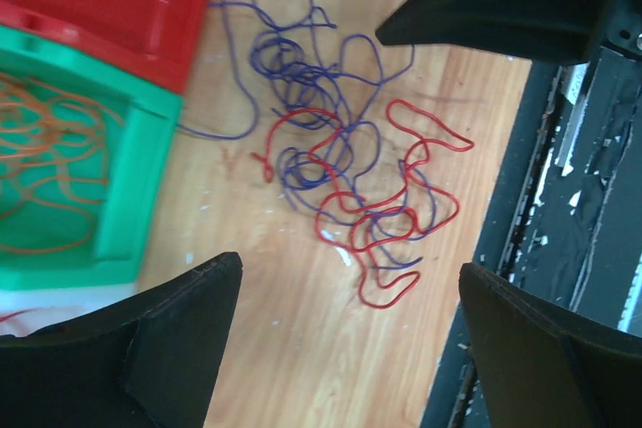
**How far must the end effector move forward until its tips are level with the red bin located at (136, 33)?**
about 6.0 inches

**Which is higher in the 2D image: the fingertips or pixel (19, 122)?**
pixel (19, 122)

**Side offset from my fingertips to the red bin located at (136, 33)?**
left: 5.2 inches

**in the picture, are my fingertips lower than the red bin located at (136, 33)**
yes

